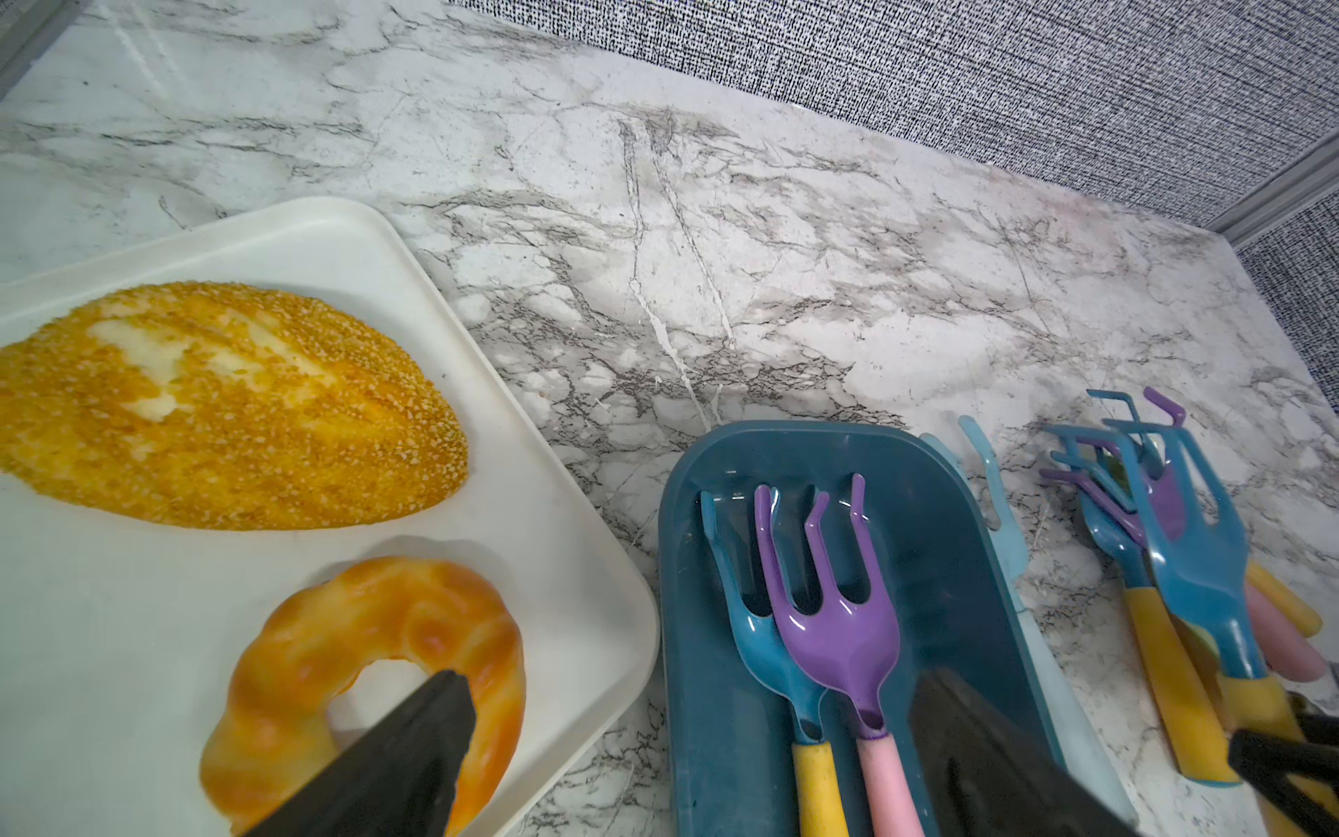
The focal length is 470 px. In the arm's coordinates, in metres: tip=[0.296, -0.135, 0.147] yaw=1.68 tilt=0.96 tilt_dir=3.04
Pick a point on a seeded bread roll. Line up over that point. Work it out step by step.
Seeded bread roll: at (202, 405)
Where the gripper would land: (600, 683)
Offset right in the picture ~ -0.154 m
Offset up in the picture ~ 0.085 m
Picture right, in the arm's axes = (cos(yaw), sin(yaw)) = (cos(1.68), sin(1.68)) = (-0.109, 0.994)
Picture up, in the arm's axes = (-sin(yaw), cos(yaw)) = (-0.994, -0.109)
Move = offset right * picture right + offset up * picture up = -0.154 * (-0.109, 0.994) + 0.085 * (-0.994, -0.109) = (-0.068, -0.162) m
New position = tip + move = (0.296, -0.135) + (-0.068, -0.162) = (0.228, -0.297) m
Length of the move = sqrt((-0.068)**2 + (-0.162)**2) = 0.176 m
Lined up to begin with (within 0.02 m)? 0.176 >= 0.02, so no
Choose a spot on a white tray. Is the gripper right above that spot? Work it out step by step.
White tray: at (137, 605)
Where the gripper would land: (600, 683)
Offset right in the picture ~ -0.182 m
Offset up in the picture ~ 0.028 m
Picture right, in the arm's axes = (cos(yaw), sin(yaw)) = (cos(1.68), sin(1.68)) = (-0.109, 0.994)
Picture up, in the arm's axes = (-sin(yaw), cos(yaw)) = (-0.994, -0.109)
Move = offset right * picture right + offset up * picture up = -0.182 * (-0.109, 0.994) + 0.028 * (-0.994, -0.109) = (-0.008, -0.184) m
New position = tip + move = (0.296, -0.135) + (-0.008, -0.184) = (0.288, -0.319) m
Length of the move = sqrt((-0.008)**2 + (-0.184)**2) = 0.184 m
Lined up (within 0.02 m)? 0.184 >= 0.02, so no
